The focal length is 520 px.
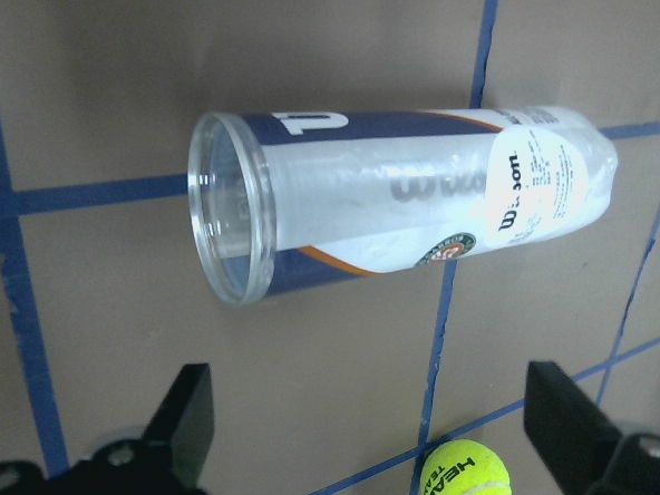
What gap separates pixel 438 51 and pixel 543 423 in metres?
0.20

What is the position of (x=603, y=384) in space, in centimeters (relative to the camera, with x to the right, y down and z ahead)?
(28.0, 14.0, 53.2)

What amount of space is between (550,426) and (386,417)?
0.25m

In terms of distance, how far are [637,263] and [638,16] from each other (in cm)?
22.3

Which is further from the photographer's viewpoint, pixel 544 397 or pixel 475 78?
pixel 475 78

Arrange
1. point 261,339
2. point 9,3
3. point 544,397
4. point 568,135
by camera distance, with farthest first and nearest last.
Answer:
point 261,339 > point 568,135 > point 9,3 > point 544,397

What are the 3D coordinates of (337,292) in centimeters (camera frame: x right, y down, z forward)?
(0.4, 2.6, 30.2)

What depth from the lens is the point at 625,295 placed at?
0.48 metres

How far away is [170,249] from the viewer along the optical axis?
24.0 cm

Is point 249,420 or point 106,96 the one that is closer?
point 106,96

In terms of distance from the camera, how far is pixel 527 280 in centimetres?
39.3

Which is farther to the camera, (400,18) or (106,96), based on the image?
(400,18)

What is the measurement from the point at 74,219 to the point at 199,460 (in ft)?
0.42

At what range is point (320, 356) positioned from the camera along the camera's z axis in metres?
0.31

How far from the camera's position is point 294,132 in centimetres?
19.0

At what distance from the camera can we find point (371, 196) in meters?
0.20

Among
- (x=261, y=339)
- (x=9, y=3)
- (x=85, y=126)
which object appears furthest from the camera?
(x=261, y=339)

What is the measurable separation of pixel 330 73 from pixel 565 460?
0.631 ft

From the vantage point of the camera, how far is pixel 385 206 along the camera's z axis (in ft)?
0.65

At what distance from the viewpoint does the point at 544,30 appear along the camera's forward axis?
306 millimetres

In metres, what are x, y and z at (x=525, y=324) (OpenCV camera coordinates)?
(0.156, 0.062, 0.415)

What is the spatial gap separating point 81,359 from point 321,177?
145 mm

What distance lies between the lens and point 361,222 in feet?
0.64
